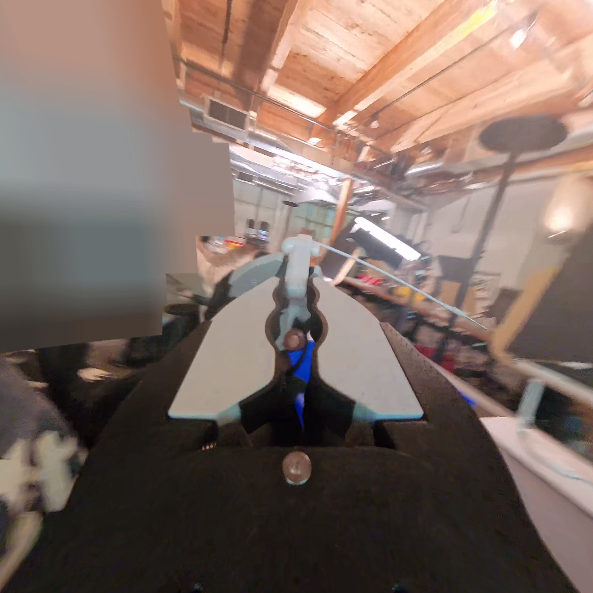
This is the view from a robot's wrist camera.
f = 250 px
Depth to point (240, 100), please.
427.9 cm
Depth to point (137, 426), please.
6.0 cm
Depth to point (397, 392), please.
6.9 cm
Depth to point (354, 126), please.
473.9 cm
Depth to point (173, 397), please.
6.7 cm
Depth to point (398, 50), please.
277.9 cm
